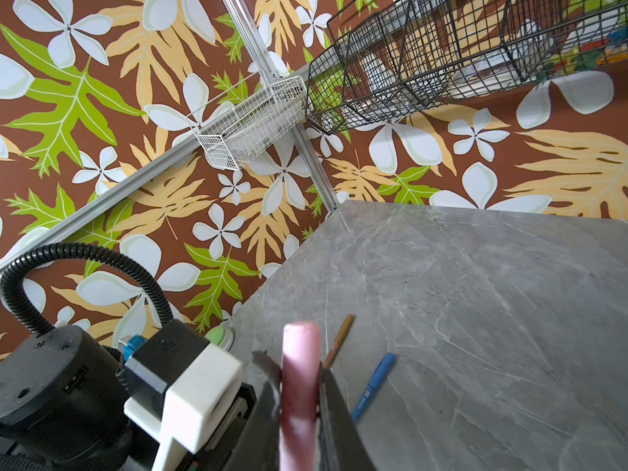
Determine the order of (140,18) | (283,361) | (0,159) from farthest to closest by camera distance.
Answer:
(140,18)
(0,159)
(283,361)

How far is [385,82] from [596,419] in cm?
55.3

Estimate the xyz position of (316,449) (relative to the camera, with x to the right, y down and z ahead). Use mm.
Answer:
(1, 65, 87)

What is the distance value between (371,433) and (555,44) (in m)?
0.510

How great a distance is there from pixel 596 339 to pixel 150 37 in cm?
93.0

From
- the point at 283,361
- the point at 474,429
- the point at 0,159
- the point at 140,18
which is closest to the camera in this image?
the point at 283,361

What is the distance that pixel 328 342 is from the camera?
516 mm

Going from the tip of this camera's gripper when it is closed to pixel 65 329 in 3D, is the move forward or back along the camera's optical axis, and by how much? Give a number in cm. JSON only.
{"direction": "forward", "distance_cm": 7.7}

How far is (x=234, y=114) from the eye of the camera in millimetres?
698

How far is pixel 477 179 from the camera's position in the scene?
1.848ft

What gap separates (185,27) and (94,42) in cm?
20.4

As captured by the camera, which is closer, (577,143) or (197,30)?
(577,143)

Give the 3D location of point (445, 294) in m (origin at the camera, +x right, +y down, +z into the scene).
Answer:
(0.226, 0.097, 0.478)

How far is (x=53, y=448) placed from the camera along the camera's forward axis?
147 mm

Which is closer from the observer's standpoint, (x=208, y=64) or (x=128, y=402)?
(x=128, y=402)

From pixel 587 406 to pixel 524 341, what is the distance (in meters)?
0.081

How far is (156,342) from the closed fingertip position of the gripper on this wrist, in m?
0.075

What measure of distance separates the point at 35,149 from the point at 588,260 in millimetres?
975

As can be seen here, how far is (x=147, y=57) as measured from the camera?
1.916 feet

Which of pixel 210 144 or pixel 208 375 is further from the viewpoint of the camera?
pixel 210 144

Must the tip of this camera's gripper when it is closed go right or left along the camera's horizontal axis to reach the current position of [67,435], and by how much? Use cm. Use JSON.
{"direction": "left", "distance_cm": 14.1}

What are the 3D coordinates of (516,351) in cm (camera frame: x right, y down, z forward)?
(26.5, 14.3, 36.9)

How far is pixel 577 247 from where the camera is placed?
0.436 metres

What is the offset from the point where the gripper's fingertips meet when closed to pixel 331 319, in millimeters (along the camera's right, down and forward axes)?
(42, 113, 462)

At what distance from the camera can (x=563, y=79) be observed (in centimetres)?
38.9

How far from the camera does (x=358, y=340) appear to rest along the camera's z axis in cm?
48.9

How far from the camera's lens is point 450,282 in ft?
1.612
